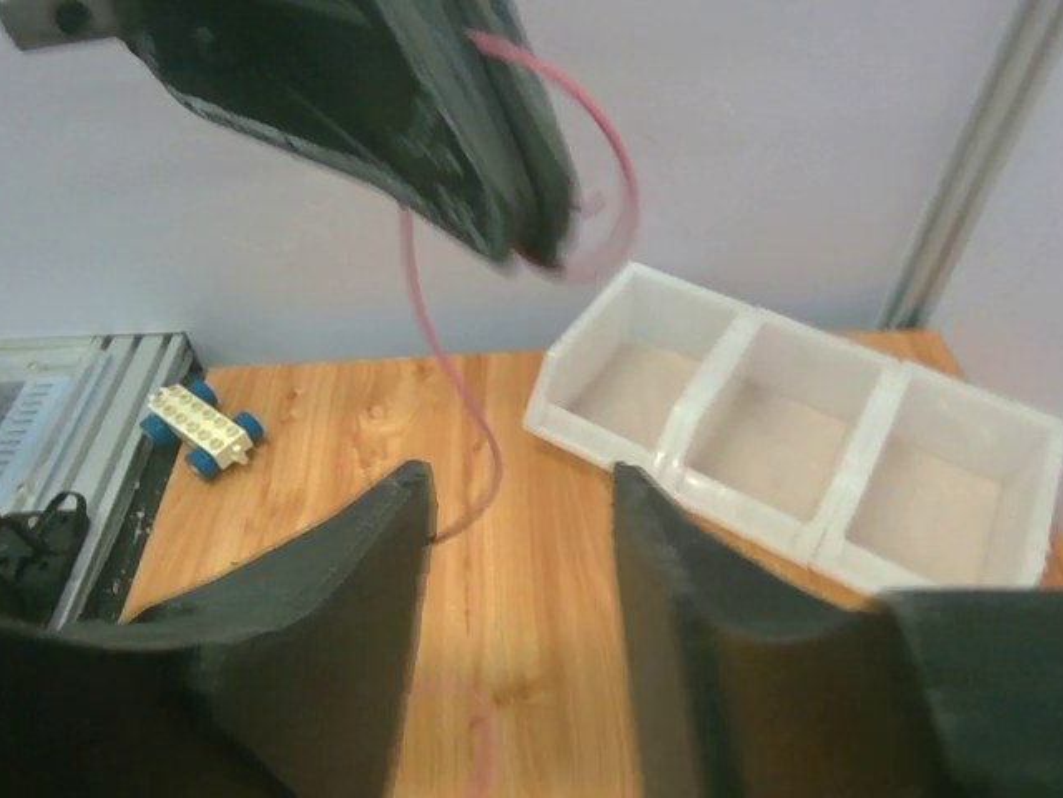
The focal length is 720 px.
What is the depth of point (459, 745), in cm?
44.8
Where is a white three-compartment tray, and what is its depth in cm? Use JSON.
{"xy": [864, 464], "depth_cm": 49.1}
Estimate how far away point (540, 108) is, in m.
0.096
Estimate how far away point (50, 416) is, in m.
0.633
